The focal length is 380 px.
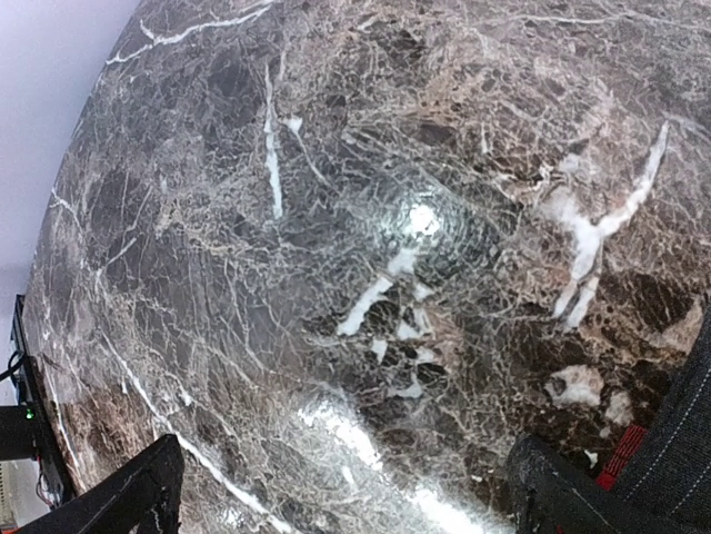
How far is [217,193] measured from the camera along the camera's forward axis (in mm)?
175

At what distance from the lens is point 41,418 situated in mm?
298

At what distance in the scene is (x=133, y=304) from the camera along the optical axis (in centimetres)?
20.7

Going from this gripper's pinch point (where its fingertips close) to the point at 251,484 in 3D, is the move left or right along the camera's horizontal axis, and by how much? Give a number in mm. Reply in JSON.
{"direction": "left", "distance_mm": 41}

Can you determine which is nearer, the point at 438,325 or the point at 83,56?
the point at 438,325

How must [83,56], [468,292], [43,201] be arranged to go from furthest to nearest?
[43,201], [83,56], [468,292]

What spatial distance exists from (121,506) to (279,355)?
0.087 metres

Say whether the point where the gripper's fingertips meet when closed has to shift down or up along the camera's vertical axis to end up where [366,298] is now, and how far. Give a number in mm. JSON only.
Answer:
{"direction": "up", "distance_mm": 42}

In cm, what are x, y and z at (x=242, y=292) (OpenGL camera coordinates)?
(-4.4, -1.0, -15.8)

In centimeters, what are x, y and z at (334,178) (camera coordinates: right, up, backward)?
(-0.4, 3.3, -14.0)

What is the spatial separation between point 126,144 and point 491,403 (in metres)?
0.288

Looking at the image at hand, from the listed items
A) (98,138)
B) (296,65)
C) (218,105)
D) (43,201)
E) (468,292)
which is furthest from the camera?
(43,201)

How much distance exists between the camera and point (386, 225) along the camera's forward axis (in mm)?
127

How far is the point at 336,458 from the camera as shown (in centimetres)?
12.5

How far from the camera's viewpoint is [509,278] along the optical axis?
0.342ft

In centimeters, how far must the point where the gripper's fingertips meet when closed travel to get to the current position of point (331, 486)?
4.2

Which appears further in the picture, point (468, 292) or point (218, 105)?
point (218, 105)

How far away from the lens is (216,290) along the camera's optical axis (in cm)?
16.7

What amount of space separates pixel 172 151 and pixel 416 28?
153 mm

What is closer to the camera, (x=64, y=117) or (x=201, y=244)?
(x=201, y=244)

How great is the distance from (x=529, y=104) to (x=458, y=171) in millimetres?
34

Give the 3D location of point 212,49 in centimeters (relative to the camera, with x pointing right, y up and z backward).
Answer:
(-8.3, 13.6, -20.2)

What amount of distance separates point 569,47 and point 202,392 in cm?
20.6

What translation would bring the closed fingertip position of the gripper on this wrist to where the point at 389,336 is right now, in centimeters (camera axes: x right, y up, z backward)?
(1.4, 3.0, -2.8)

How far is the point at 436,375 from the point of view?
0.366ft

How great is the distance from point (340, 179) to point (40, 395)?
0.423 meters

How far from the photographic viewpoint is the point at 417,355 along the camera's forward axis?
4.56 inches
